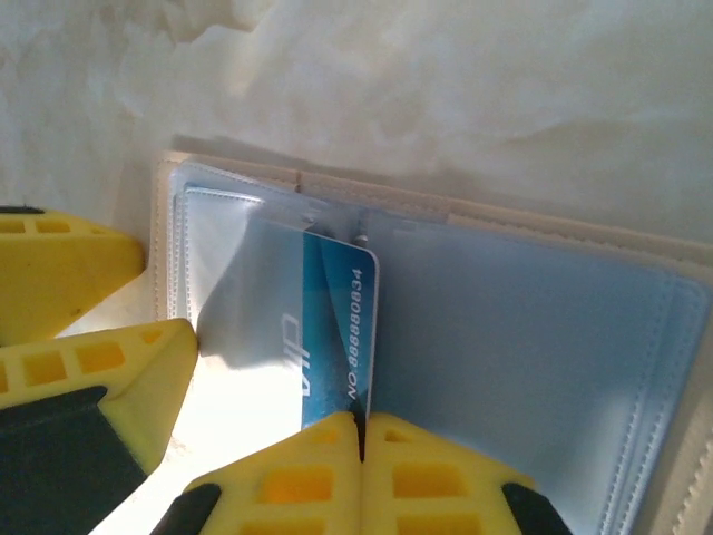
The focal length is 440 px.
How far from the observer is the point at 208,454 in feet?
0.532

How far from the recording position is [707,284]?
0.248ft

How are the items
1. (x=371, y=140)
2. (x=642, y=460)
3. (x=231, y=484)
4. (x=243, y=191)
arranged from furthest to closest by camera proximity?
(x=243, y=191) → (x=371, y=140) → (x=642, y=460) → (x=231, y=484)

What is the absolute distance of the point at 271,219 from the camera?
0.407ft

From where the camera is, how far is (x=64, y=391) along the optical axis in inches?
3.86

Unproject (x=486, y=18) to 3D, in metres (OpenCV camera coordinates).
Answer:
(0.027, -0.052, 0.089)

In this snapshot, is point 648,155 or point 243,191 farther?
point 243,191

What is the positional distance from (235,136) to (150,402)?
7.9cm

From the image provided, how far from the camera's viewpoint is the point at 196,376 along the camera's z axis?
156mm

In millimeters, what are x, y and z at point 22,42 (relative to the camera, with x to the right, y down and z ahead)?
(-149, -102, 194)

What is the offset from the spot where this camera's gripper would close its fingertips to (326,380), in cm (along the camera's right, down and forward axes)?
(-0.8, -0.8, 1.7)

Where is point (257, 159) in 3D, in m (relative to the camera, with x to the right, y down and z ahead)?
(-0.029, -0.033, 0.129)

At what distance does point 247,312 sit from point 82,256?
6.9 centimetres

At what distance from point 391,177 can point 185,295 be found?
89 millimetres

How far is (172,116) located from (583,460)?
0.504 feet

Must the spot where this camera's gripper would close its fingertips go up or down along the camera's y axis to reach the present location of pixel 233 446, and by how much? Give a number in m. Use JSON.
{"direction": "down", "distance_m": 0.025}

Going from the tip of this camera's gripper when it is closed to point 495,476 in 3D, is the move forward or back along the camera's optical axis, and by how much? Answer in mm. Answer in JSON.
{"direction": "back", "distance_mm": 28}

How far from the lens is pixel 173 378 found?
0.125 m

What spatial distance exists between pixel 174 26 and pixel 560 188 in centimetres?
12.9

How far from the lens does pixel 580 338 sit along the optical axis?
0.087m

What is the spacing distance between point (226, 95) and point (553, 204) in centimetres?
9.9

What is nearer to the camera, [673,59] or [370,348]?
[673,59]

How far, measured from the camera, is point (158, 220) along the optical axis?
15.9 centimetres

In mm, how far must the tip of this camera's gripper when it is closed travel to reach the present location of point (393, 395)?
22

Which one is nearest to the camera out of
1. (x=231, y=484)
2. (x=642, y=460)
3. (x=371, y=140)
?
(x=231, y=484)

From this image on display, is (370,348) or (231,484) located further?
(370,348)

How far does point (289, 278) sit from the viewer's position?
12.3 cm
